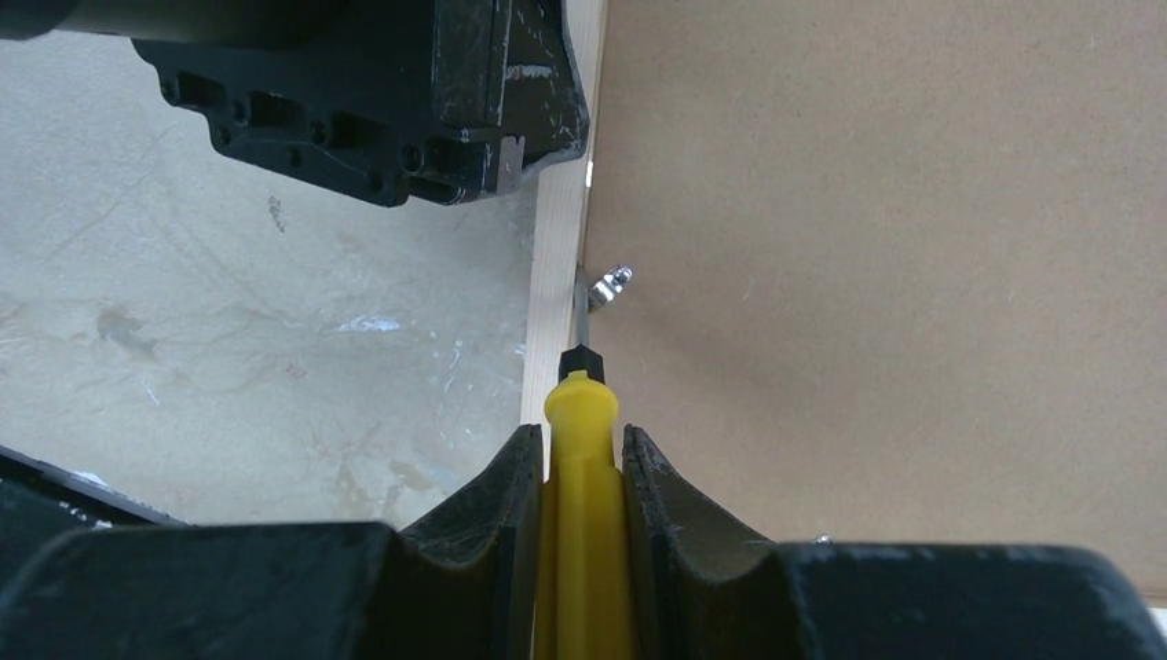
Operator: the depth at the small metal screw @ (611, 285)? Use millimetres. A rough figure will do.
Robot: 211 millimetres
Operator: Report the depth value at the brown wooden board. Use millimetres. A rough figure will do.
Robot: 211 millimetres
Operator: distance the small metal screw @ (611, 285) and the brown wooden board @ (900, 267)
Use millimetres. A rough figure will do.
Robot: 103 millimetres
